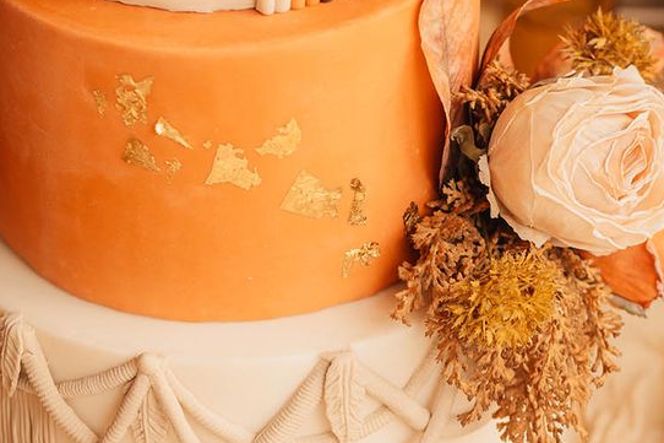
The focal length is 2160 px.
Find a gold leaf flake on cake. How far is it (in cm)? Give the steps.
Location: (311, 198)
Edges: (288, 193), (338, 203)
Apparent size = sqrt((338 - 288)**2 + (203 - 193)**2) = 51 px
Physical size ~ 1.8 cm
Depth = focal length * physical size / apparent size = 2160 * 1.8 / 51 = 76.2 cm
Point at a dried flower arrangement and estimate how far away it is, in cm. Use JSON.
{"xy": [547, 221], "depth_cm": 75.4}
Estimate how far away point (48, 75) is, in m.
0.76
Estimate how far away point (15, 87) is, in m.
0.77
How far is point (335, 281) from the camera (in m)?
0.79
